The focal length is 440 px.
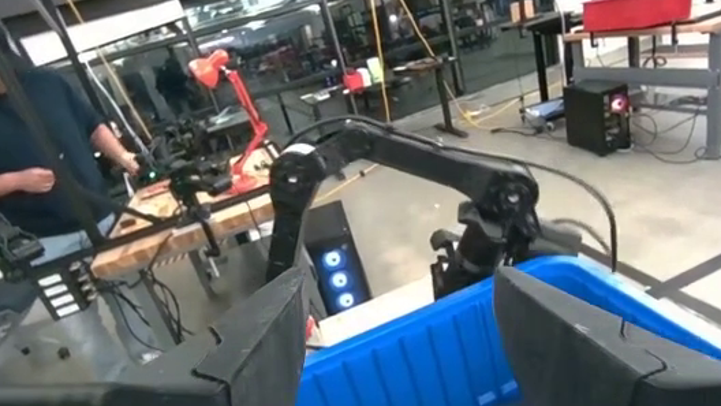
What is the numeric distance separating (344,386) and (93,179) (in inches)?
64.73

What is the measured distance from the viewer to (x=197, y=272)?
2.88 m

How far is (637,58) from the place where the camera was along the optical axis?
3203 mm

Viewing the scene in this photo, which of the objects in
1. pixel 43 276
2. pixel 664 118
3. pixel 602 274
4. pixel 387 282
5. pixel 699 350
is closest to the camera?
pixel 699 350

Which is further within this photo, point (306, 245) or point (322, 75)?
point (322, 75)

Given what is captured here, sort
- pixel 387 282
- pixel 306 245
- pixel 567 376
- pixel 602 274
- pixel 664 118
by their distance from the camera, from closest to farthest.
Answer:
pixel 567 376
pixel 602 274
pixel 306 245
pixel 387 282
pixel 664 118

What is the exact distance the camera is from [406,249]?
9.005 ft

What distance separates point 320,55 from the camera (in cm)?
471.6

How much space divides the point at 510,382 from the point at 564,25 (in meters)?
3.75

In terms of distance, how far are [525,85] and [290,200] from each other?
5.25m

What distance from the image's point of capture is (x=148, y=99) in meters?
4.60

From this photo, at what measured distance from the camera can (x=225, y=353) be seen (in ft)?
0.21

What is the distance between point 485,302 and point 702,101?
330.8 centimetres

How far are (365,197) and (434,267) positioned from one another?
3.18 metres

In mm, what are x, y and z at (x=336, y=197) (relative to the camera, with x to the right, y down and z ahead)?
(-214, -49, 4016)

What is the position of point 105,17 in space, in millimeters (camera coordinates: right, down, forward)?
(-2507, -1828, 4409)

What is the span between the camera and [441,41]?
4.91 meters

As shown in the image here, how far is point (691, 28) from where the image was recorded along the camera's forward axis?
101.55 inches

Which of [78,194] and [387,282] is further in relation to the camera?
[387,282]

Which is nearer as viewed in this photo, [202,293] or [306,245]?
[306,245]

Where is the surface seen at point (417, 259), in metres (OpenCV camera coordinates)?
(0.331, 0.327, 2.598)

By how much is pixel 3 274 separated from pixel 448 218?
7.658 ft

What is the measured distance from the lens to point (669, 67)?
9.334 feet
